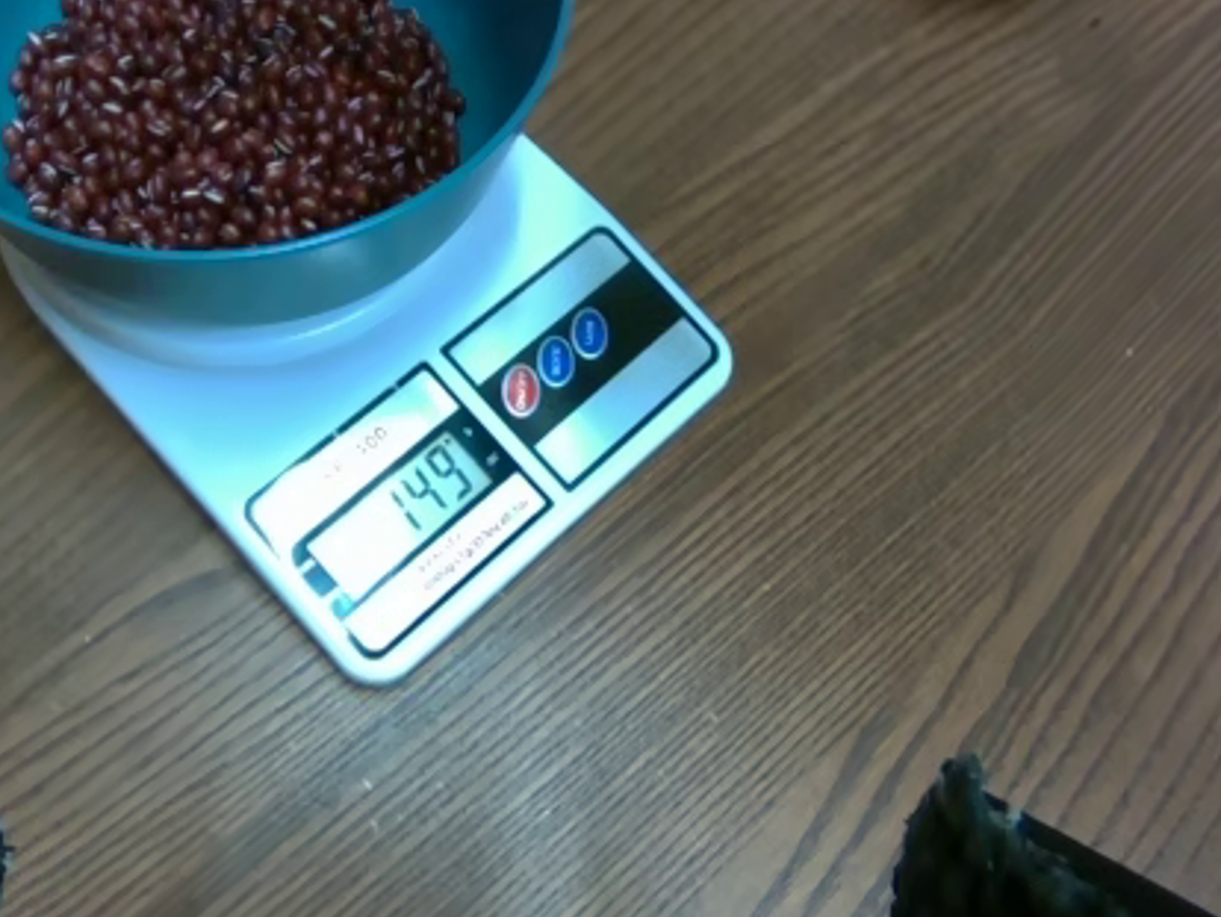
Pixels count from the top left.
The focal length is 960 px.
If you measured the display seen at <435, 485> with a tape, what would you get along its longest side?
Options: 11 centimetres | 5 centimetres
5 centimetres
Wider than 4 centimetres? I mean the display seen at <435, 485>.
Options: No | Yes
No
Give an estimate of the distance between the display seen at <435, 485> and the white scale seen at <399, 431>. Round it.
2 centimetres
